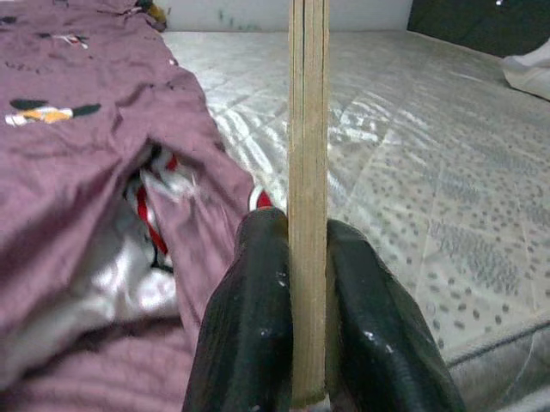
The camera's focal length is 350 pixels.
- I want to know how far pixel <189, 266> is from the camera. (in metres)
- 0.231 meters
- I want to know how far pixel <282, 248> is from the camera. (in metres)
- 0.075 meters
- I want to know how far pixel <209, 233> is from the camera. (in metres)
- 0.243 meters
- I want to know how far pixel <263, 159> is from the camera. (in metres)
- 0.504 meters
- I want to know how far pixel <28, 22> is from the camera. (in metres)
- 0.951 meters
